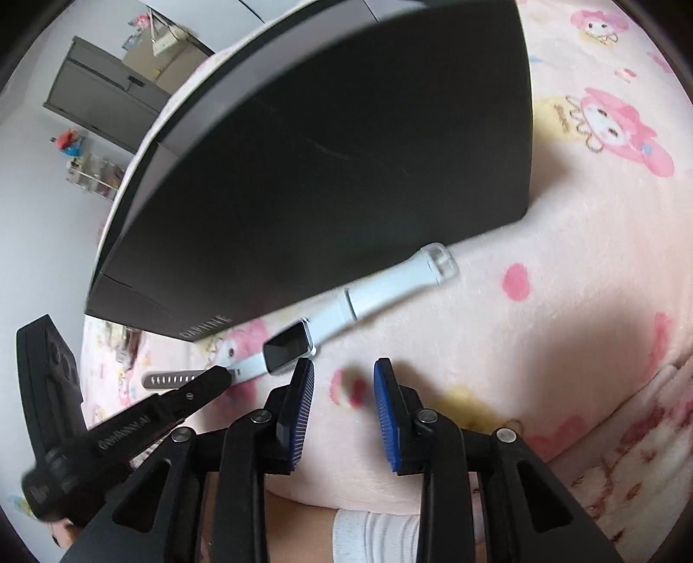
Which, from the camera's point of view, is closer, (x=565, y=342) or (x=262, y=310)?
(x=565, y=342)

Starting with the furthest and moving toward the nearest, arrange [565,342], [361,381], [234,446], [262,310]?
[262,310]
[361,381]
[565,342]
[234,446]

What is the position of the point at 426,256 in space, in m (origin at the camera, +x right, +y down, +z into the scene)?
(0.040, -0.020, 0.126)

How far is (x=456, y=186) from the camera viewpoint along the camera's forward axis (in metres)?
0.088

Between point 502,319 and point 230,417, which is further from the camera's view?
point 230,417

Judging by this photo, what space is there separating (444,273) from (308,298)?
8.6 cm

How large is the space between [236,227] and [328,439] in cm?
12.3

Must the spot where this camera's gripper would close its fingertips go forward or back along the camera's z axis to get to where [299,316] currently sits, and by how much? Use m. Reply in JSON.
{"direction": "forward", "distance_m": 0.041}

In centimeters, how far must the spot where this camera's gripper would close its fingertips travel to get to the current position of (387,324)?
3.1

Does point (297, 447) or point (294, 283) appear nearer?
point (297, 447)

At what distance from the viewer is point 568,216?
0.089 m

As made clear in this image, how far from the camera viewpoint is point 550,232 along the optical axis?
0.310 ft

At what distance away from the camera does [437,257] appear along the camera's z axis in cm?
12.5

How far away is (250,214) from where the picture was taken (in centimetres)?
9.3

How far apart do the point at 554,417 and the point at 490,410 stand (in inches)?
1.28

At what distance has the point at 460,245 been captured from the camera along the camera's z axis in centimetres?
12.4

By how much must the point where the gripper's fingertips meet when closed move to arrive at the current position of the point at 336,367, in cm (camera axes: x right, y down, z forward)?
(-0.6, 0.3, 1.8)

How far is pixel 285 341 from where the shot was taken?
163mm

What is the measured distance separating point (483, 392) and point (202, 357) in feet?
0.743

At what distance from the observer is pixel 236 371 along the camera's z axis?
7.33 inches

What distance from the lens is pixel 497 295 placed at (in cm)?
10.8

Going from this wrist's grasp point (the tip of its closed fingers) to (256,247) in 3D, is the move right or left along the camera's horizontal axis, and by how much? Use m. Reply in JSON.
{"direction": "left", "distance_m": 0.040}

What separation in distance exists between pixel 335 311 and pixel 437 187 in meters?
0.084

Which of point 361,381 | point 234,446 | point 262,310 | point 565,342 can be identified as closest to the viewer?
point 234,446

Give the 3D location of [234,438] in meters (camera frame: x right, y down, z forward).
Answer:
(-0.032, 0.041, 0.065)

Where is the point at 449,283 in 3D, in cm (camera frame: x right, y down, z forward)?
(5.1, -0.7, 12.3)

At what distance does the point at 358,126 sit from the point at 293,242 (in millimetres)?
62
